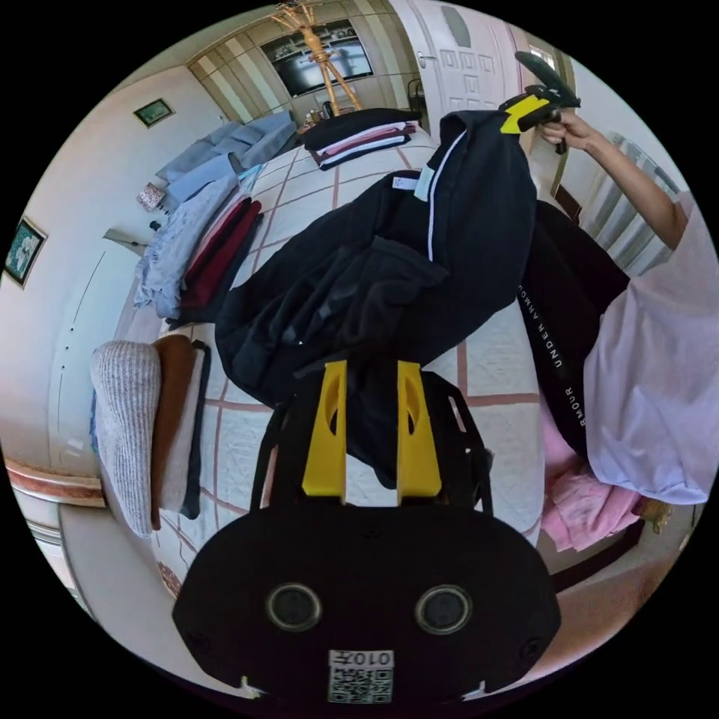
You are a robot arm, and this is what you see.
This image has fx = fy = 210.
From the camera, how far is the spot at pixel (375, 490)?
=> 231 mm
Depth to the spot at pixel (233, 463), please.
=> 300 mm
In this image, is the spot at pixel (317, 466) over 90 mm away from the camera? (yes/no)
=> No
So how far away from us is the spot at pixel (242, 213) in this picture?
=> 388 mm
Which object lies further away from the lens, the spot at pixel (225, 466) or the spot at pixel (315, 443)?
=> The spot at pixel (225, 466)
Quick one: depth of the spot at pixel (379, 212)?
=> 286 mm
